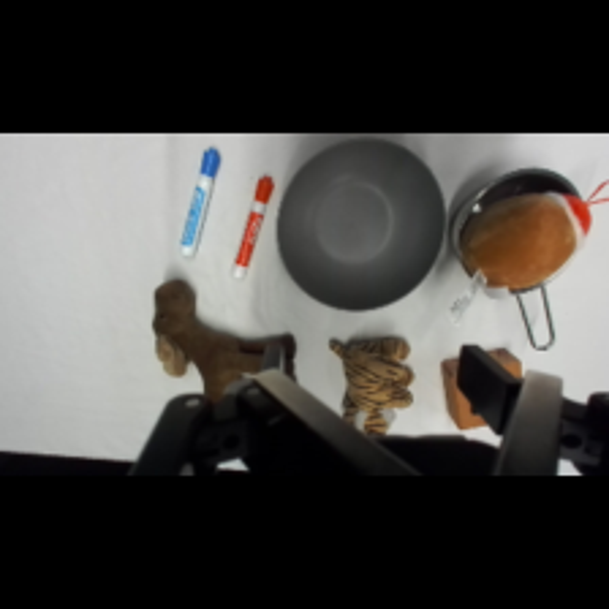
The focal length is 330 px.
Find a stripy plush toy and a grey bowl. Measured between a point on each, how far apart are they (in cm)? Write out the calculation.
Stripy plush toy: at (371, 376), depth ≈ 39.7 cm
Grey bowl: at (362, 221), depth ≈ 39.5 cm
Difference across the image ≈ 18.7 cm
Depth difference = 39.7 - 39.5 = 0.2 cm
Total distance = sqrt(difference across the image^2 + depth difference^2) = sqrt(18.7^2 + 0.2^2) = 18.7 cm
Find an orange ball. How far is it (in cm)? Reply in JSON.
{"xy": [528, 240], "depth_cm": 30.7}
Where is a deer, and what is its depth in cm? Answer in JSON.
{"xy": [205, 346], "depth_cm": 40.4}
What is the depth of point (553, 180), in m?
0.346
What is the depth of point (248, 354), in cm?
41.8
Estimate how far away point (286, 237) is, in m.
0.370
